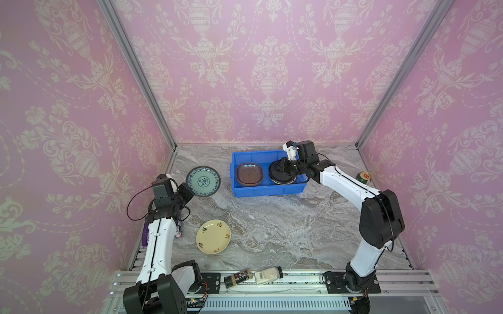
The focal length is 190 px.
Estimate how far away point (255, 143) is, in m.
1.28
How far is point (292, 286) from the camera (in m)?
0.75
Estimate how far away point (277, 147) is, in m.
1.23
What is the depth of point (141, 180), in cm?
95.1
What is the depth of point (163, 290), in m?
0.40
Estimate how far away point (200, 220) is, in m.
0.93
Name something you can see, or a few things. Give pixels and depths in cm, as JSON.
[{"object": "yellow floral plate", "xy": [213, 236], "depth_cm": 86.8}, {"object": "smoky glass plate", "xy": [248, 174], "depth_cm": 105.9}, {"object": "white bottle black cap", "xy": [269, 275], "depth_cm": 74.6}, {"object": "green drink can", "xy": [365, 177], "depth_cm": 93.8}, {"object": "dark spice grinder bottle", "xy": [230, 281], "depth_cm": 73.1}]
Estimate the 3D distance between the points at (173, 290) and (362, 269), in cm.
55.6
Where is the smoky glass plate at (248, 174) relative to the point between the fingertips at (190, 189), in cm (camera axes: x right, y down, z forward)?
24.1, -5.1, 21.5
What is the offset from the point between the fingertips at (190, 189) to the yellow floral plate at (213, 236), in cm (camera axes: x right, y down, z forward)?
9.3, 21.5, 2.4
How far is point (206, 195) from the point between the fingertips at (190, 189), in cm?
7.1
